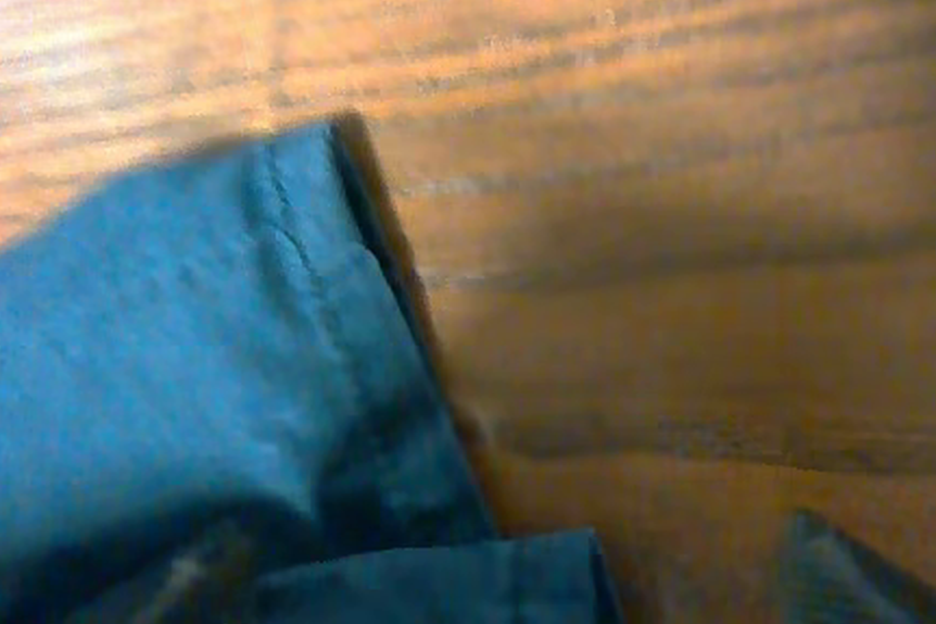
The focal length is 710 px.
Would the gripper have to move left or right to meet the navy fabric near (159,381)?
It's left for the navy fabric near (159,381).
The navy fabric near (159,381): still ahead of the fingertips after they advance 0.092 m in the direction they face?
no
